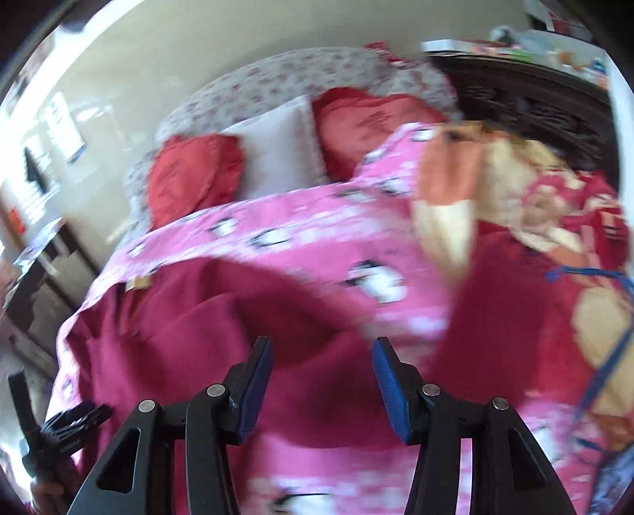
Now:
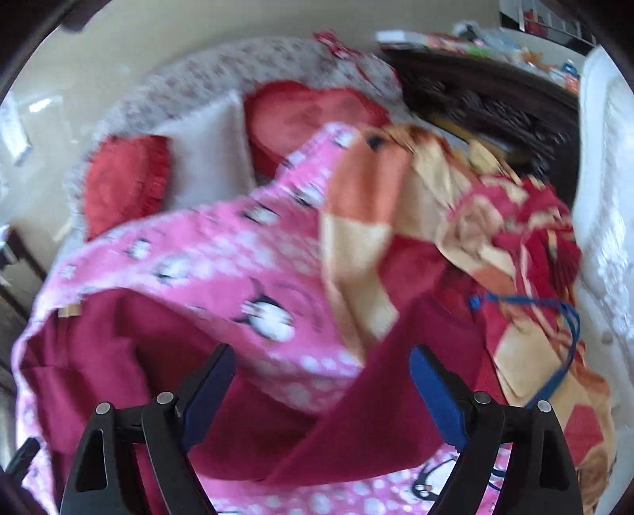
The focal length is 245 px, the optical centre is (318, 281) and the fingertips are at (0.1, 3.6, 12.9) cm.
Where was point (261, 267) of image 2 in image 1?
[368, 236]
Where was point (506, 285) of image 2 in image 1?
[574, 260]
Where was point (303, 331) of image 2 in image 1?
[414, 293]
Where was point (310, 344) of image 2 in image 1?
[420, 305]
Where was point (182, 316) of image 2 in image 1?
[282, 281]
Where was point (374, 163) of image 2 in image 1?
[454, 154]
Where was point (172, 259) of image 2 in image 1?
[265, 232]
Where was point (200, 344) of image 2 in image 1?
[304, 306]
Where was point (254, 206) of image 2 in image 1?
[348, 189]
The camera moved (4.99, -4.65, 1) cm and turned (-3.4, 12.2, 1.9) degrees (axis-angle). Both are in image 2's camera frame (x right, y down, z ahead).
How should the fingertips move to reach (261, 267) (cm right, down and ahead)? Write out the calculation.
Same point in image 1: (368, 236)
Lens distortion: small
Corrected for the turn = (368, 236) rotated by (3.4, -12.2, -1.9) degrees = (314, 221)
Disparity in x = 314 - 261 = 53 px
Pixels from centre = 314 - 318 = -4 px
Depth = (focal length * move right - pixels from centre * move ahead) / disparity = (245 * 4.99 - (-4) * 1) / 53 = (1222.55 - (-4)) / 53 = 1226.55 / 53 = 23.1 cm
Right of the camera: about -5.5 cm
Down from the camera: about -1.3 cm
Offset = (right, down, depth) - fingertips = (-5.5, -1.3, 23.1) - (0.1, 3.6, 12.9) = (-5.6, -4.9, 10.2) cm
Between the fingers? no
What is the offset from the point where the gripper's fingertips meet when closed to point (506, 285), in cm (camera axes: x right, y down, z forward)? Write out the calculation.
Same point in image 1: (574, 260)
Lens distortion: too large to triangulate
Estimated depth: about 19.7 cm
Right of the camera: about 19.3 cm
Down from the camera: about 0.3 cm
Offset = (right, down, depth) - fingertips = (19.3, 0.3, 19.7) - (0.1, 3.6, 12.9) = (19.2, -3.3, 6.8) cm
Between the fingers? no
